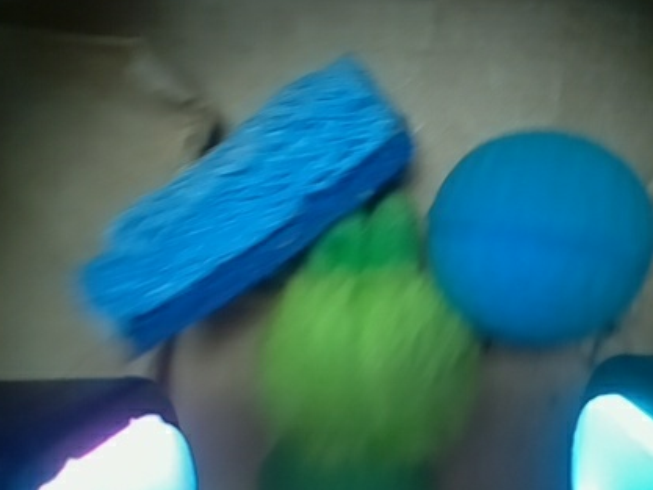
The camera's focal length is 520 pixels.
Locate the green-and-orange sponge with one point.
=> Not visible.
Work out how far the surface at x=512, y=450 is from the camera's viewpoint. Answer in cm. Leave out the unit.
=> 11.4
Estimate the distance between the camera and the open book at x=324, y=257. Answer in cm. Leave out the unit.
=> No open book in this image.
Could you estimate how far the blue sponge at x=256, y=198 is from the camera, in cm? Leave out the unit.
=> 9.5
